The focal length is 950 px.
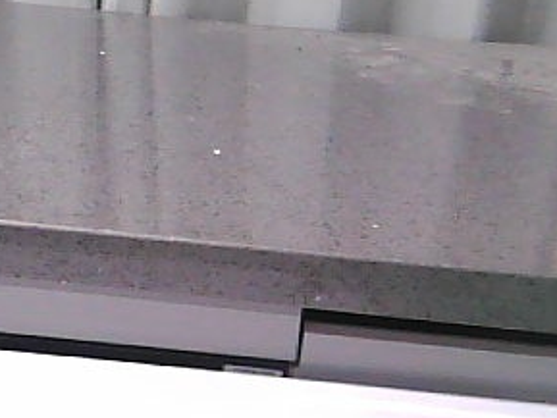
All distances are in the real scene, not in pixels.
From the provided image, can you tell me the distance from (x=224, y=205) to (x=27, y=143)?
0.174 meters

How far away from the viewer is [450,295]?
0.587 meters

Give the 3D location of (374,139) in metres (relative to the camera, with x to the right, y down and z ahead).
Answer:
(0.078, -0.056, 0.794)

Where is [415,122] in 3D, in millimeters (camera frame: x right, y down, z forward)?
(118, -75, 850)

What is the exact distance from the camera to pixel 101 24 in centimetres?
107.5

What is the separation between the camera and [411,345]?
0.619m

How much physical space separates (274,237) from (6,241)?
0.549 feet

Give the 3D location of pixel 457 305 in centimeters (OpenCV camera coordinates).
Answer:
(10.9, 5.9, 59.0)

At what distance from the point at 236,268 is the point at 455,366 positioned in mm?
161

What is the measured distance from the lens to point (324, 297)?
0.590m

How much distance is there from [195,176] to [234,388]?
0.528ft

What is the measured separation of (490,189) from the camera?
71.0 cm

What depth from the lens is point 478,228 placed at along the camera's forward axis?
638mm

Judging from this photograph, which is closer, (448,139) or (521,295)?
(521,295)

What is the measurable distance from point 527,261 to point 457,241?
0.043 m

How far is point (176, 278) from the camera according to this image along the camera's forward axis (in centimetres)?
58.8

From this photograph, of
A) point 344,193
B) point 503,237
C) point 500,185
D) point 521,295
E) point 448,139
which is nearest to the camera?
point 521,295

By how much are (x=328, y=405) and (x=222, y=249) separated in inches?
4.73

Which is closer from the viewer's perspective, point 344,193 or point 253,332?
point 253,332

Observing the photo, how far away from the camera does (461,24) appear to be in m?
1.180

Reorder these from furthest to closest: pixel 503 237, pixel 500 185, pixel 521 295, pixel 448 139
pixel 448 139
pixel 500 185
pixel 503 237
pixel 521 295

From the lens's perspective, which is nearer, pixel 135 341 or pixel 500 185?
pixel 135 341

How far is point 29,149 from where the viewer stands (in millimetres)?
694
